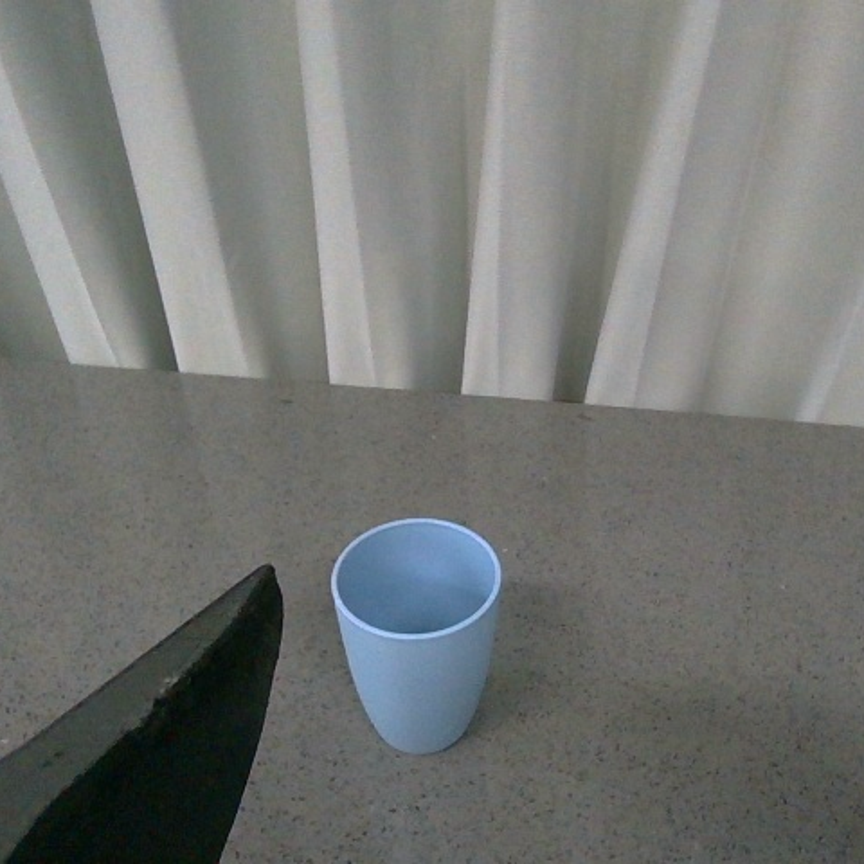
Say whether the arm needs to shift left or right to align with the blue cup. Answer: My answer: left.
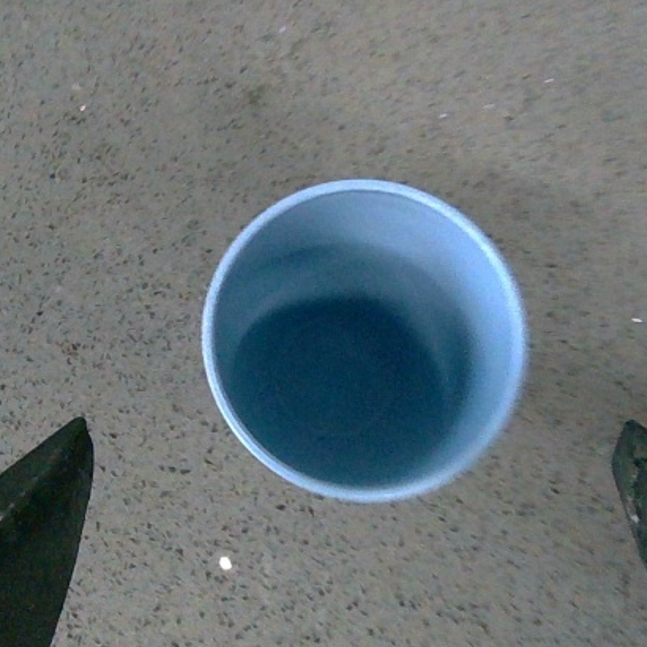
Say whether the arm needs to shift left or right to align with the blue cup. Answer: My answer: right.
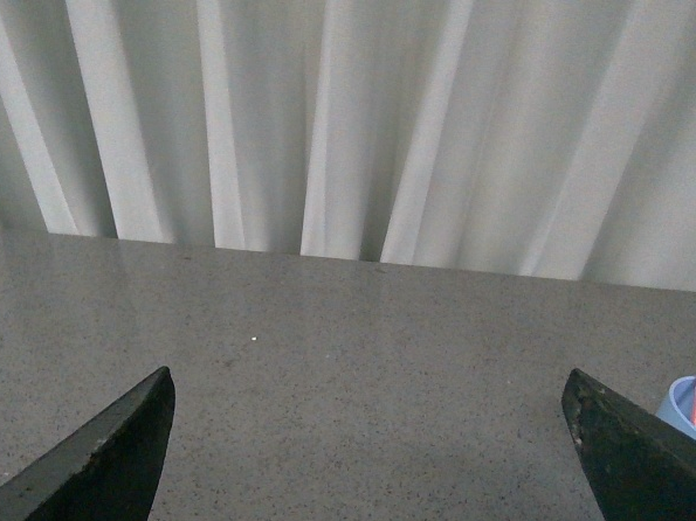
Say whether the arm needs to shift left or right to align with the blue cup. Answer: My answer: right.
